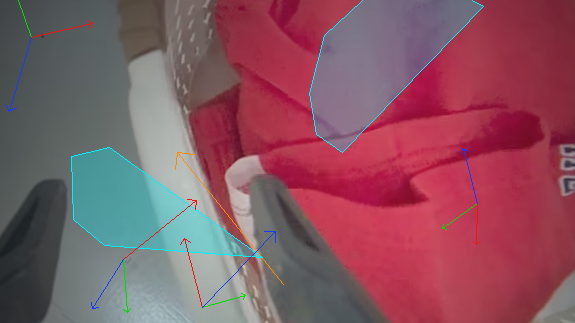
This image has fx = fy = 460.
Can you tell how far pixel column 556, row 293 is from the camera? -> 9.4 in.
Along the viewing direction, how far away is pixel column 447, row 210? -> 7.1 in.
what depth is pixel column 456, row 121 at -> 7.4 in.
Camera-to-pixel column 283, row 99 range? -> 6.8 in.
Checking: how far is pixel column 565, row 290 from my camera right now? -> 9.4 in.
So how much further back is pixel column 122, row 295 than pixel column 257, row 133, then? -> 2.4 in.
